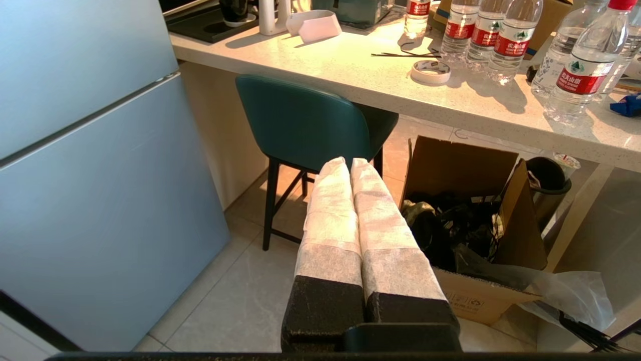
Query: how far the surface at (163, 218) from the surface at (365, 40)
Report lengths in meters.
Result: I'd say 0.838 meters.
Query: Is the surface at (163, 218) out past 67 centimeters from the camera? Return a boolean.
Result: True
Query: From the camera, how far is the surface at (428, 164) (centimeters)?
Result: It's roughly 140.4 centimeters from the lens.
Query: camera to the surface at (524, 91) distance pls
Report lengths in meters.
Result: Maybe 0.735 meters.
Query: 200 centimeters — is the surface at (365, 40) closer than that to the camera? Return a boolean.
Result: True
